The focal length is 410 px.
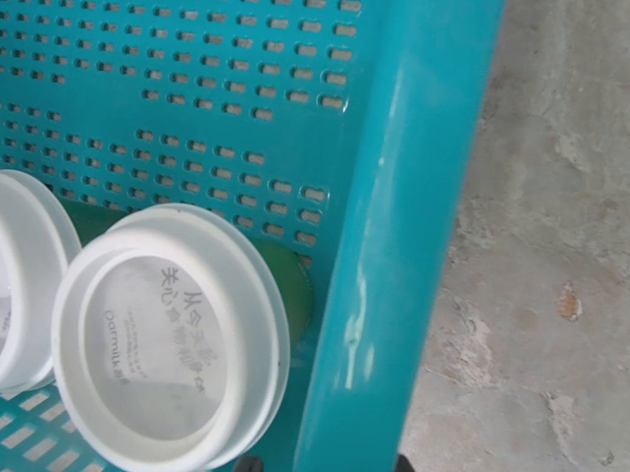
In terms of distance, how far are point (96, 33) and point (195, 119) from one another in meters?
0.08

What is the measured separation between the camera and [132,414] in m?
0.12

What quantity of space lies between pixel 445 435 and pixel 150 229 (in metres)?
0.14

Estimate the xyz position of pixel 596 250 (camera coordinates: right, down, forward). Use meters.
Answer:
(0.103, 0.005, 0.147)

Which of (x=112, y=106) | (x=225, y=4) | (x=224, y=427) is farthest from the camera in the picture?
(x=112, y=106)

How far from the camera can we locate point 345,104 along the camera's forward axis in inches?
6.79

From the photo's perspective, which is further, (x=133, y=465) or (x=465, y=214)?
(x=465, y=214)

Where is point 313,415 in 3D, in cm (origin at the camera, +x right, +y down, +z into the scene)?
(0.0, 3.1, 7.6)

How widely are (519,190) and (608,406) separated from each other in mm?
81

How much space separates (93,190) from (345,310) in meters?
0.20

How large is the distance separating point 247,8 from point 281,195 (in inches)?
3.23

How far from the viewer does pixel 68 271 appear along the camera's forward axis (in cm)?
12.5

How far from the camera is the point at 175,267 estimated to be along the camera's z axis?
0.389 feet

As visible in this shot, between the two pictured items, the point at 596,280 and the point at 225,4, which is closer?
the point at 596,280

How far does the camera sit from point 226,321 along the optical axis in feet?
0.35

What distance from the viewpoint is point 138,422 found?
0.12 m

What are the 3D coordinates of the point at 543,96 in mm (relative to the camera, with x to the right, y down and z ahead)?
(85, -48, 150)

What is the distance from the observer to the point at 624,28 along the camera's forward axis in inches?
5.53

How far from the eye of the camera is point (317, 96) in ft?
0.58

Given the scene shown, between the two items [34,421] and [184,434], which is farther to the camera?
[34,421]

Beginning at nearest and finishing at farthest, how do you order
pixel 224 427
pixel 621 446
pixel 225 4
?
pixel 224 427 < pixel 621 446 < pixel 225 4

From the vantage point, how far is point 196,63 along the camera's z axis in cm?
19.9

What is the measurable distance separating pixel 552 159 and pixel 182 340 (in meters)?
0.14
